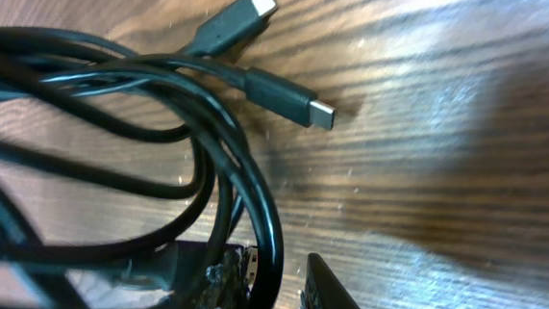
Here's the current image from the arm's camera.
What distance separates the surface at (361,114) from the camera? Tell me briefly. Maybe 9.8 centimeters.
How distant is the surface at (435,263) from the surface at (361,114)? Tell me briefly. Roughly 5.1 centimeters in a straight line.
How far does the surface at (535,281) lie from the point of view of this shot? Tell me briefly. 8.0 centimeters from the camera.
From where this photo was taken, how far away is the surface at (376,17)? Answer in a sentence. The camera is 8.9 centimeters from the surface at (376,17).
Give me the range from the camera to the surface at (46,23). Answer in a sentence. It's 21.3 centimeters away.
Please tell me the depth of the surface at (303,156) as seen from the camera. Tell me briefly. 11.5 centimeters or so.
